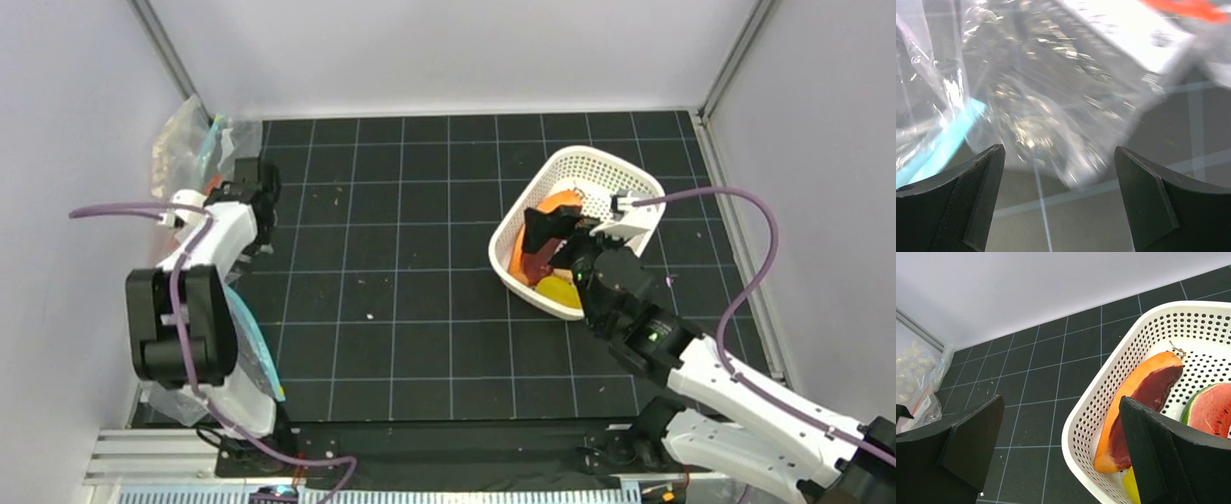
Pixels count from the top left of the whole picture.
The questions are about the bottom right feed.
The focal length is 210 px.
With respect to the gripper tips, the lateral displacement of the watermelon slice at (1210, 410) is 216 mm right.
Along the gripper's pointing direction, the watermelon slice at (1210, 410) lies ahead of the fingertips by 73 mm.
